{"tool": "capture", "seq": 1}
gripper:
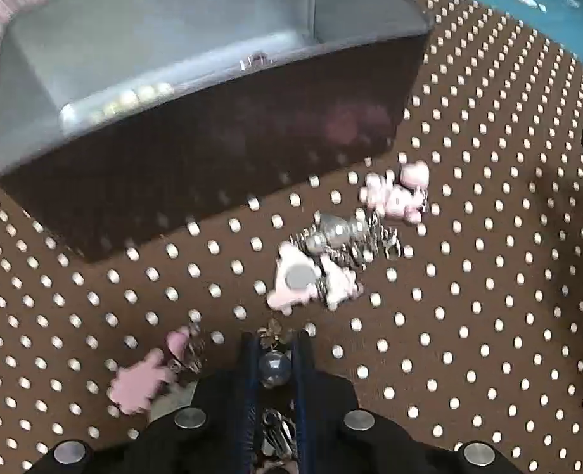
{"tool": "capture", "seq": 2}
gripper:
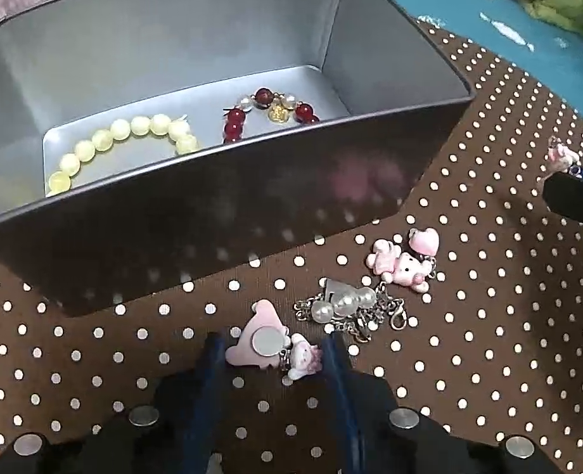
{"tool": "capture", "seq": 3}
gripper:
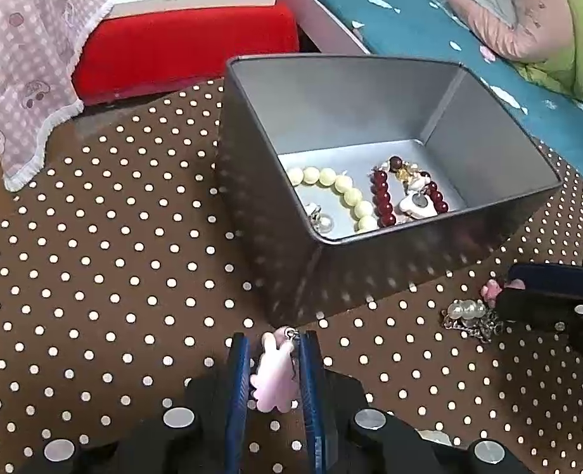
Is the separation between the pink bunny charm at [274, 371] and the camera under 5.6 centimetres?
Nope
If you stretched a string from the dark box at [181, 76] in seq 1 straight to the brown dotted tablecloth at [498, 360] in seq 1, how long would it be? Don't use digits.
Twenty centimetres
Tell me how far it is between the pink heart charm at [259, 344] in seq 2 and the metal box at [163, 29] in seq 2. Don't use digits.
Thirteen centimetres
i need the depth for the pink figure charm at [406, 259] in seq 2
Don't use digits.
Fifteen centimetres
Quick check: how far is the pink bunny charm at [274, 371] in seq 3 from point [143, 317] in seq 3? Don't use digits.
Seven centimetres
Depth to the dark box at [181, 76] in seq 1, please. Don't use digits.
Nineteen centimetres
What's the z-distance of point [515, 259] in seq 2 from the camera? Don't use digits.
Sixteen centimetres
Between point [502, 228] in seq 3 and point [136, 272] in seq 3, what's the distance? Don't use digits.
Seventeen centimetres
